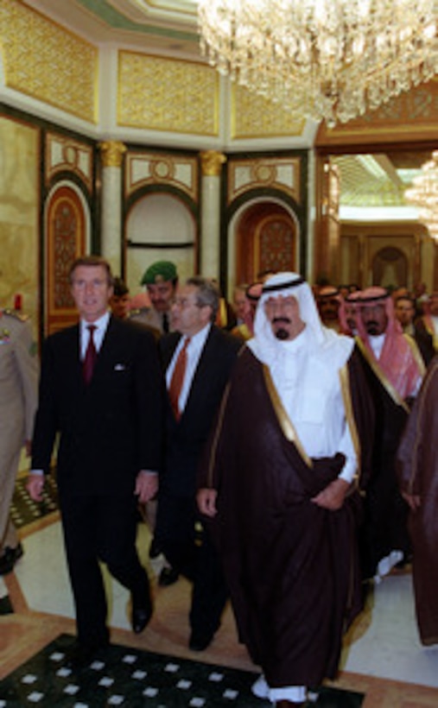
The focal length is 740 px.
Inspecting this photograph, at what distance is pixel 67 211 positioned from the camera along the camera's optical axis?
10406 mm

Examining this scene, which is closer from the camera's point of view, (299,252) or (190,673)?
(190,673)

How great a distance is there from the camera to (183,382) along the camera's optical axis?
351cm

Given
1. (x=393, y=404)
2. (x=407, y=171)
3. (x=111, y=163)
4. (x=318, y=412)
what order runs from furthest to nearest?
1. (x=407, y=171)
2. (x=111, y=163)
3. (x=393, y=404)
4. (x=318, y=412)

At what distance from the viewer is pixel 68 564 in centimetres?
309

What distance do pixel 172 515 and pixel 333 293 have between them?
10.2 ft

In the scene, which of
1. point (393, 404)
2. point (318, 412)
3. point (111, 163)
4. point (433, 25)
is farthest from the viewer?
point (111, 163)

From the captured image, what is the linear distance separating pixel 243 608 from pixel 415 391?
191 centimetres

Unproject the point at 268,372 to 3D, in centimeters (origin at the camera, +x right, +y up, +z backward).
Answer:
(19, -7, -284)

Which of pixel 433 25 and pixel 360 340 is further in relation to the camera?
pixel 433 25

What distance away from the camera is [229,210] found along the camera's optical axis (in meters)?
11.7

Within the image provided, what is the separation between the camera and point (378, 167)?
1761 cm

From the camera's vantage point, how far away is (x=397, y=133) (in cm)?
1088

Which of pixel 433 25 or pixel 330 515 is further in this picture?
pixel 433 25

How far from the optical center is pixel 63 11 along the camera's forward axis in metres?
9.58

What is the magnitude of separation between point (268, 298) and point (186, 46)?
8.98 meters

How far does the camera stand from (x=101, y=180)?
36.1 ft

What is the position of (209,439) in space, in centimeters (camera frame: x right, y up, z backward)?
(-4, -34, -297)

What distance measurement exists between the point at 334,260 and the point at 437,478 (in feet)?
30.0

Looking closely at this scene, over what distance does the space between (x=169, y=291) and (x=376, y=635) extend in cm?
249

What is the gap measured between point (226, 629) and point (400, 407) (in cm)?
156

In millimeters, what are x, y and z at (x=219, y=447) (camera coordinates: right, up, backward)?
(0, -369, -2928)

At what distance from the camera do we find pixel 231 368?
339 centimetres
